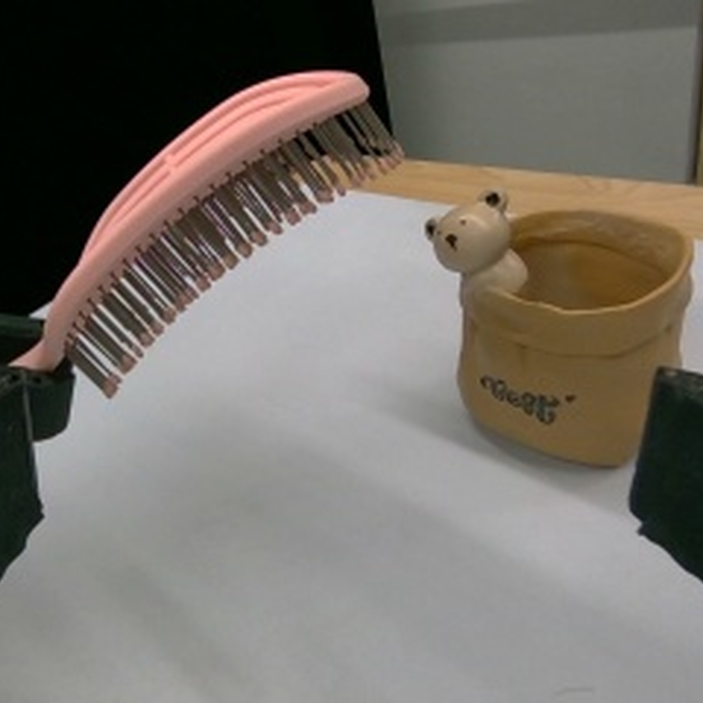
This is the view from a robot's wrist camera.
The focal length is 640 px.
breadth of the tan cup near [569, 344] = 7 cm
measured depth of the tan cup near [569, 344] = 21 cm
